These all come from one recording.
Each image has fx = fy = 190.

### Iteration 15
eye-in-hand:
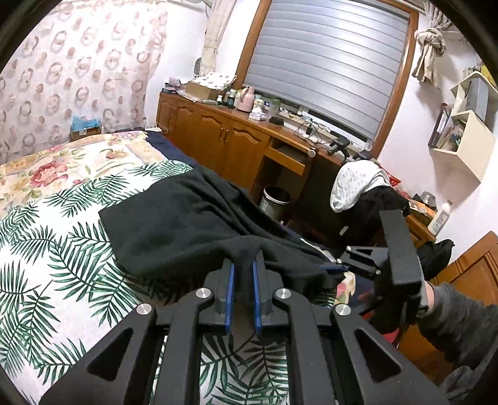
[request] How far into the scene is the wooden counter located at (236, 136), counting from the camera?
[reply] Around 1.42 meters.
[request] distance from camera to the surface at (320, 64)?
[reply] 1.25 meters or so.
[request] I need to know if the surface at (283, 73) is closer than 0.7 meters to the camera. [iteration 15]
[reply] No

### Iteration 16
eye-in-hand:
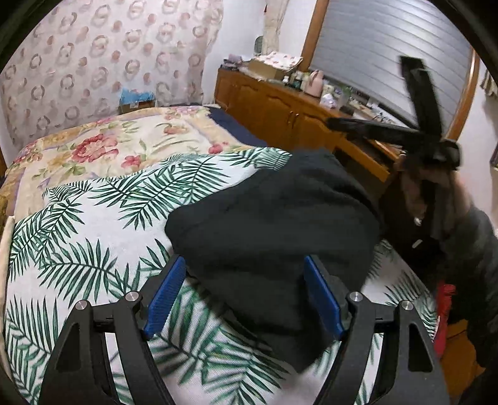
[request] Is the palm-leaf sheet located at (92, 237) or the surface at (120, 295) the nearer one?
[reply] The surface at (120, 295) is nearer.
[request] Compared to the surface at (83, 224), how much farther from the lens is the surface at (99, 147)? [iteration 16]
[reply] Something like 0.52 meters.
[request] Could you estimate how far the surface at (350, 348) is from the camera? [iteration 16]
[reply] Looks like 0.04 meters.
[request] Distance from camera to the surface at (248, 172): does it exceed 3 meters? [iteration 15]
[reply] No
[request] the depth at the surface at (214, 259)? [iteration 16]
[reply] Close to 0.13 meters.
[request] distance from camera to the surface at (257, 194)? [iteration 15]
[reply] Estimated at 1.57 meters.
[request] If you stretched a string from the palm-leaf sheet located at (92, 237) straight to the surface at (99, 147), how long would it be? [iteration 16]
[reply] Roughly 0.80 meters in a straight line.
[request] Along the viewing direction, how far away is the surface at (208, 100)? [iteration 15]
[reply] 1.59 meters or so.
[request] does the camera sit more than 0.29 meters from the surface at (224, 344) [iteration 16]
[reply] No
